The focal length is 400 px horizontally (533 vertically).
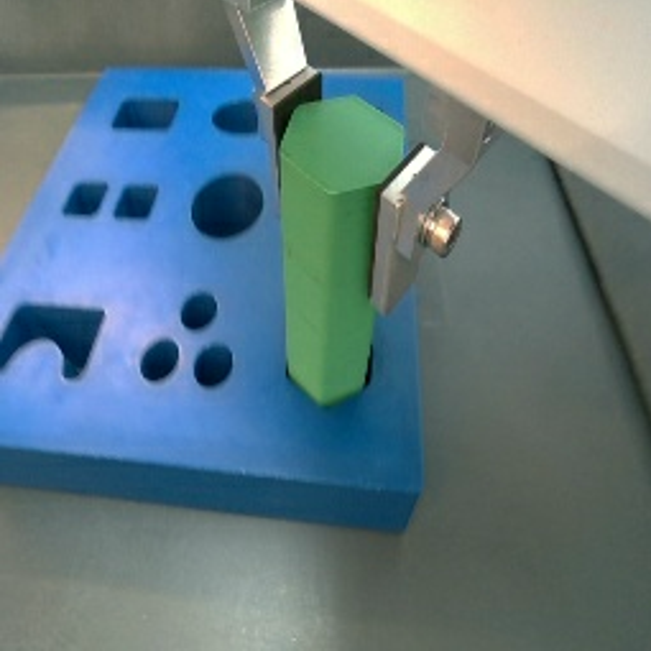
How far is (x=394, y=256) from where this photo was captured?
4.69 inches

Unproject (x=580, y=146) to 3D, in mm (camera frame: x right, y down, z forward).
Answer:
(42, -22, 66)

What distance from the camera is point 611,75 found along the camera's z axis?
0.060m

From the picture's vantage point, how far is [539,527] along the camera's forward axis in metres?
0.200

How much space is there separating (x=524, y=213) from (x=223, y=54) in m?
0.291

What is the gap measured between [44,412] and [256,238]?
11.8cm

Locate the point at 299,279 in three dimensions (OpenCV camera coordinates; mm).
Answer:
(-9, -12, 139)

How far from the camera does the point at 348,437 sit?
0.170m

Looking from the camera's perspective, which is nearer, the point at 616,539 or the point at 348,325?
the point at 348,325

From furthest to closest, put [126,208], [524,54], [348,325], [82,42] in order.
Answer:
[82,42]
[126,208]
[348,325]
[524,54]

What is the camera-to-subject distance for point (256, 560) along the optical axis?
0.634ft

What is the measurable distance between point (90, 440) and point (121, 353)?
0.033m

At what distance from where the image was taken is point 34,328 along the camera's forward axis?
0.691ft

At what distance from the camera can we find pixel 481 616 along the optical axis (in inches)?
7.21

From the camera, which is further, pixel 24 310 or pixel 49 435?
pixel 24 310

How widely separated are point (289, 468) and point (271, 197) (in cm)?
12.4

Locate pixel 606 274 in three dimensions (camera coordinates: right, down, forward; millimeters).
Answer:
(184, -25, 262)

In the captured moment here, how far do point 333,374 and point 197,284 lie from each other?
0.088 metres

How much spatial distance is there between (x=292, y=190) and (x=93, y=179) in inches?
7.27

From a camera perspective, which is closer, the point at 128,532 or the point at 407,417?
the point at 407,417

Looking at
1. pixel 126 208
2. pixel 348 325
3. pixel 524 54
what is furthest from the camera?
pixel 126 208

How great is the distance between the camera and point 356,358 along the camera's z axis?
16.1 centimetres

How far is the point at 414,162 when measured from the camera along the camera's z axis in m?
0.111
